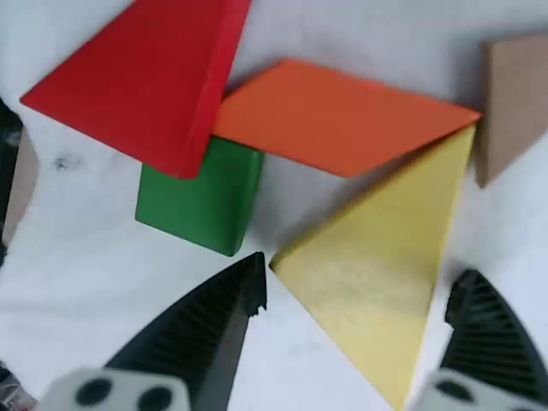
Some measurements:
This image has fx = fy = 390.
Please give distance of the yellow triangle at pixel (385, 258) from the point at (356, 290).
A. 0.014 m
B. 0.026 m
A.
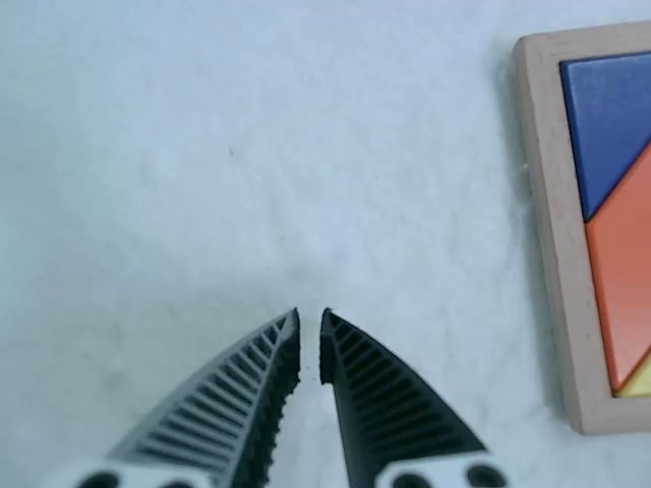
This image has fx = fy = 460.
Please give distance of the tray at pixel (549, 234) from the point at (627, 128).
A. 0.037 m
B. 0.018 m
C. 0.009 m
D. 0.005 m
A.
